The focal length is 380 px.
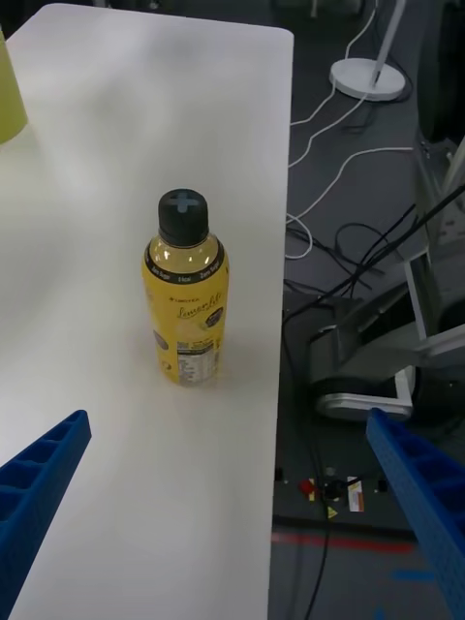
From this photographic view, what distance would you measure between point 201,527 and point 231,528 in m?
0.03

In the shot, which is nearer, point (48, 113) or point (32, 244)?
point (32, 244)

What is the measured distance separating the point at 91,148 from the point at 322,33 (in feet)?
9.57

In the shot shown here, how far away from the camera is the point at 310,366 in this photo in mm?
883

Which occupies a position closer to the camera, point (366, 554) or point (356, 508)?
point (356, 508)

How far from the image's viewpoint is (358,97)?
86.32 inches

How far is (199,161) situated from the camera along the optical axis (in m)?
0.59

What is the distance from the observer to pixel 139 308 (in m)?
0.43

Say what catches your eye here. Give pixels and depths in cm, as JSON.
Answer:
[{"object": "bottle", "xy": [185, 291], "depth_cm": 25.1}]

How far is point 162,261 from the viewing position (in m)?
0.25

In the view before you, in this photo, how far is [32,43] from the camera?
2.588 ft

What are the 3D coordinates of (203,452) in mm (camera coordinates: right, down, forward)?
(-25, 129, 347)

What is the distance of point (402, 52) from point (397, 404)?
2793 millimetres

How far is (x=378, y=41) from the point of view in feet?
8.86

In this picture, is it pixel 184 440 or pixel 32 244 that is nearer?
pixel 184 440

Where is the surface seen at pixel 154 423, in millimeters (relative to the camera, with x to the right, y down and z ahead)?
(-72, 106, 359)

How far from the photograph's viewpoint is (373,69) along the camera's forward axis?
2.13 meters

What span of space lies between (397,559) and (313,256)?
1.01m
